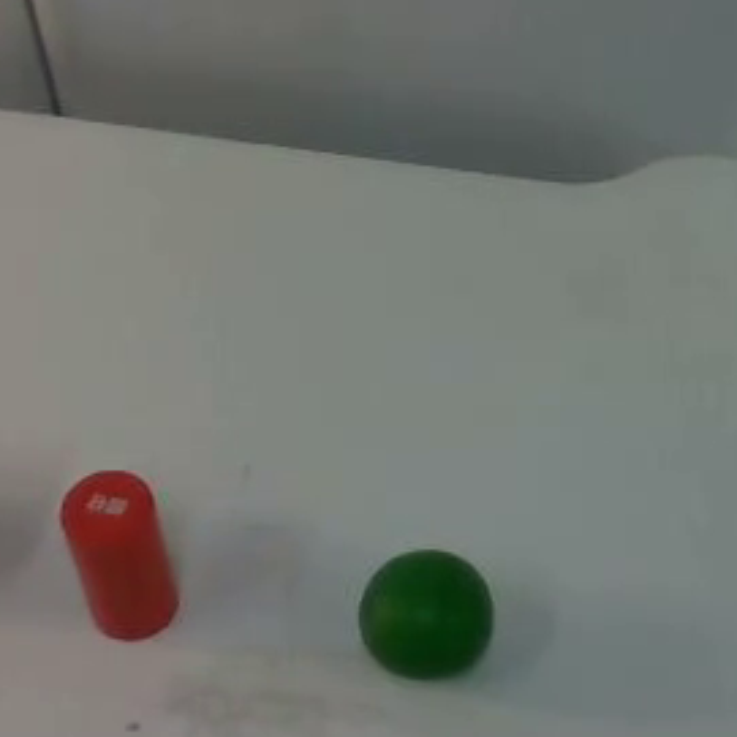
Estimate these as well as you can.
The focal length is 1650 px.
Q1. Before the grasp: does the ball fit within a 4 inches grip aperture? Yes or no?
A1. yes

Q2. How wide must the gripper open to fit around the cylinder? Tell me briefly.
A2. The estimated width of the cylinder is 1.1 inches.

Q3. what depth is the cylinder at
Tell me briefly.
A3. The cylinder has a depth from the camera of 20.3 inches.

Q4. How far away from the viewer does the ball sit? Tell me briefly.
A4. The camera is separated from the ball by 20.9 inches.

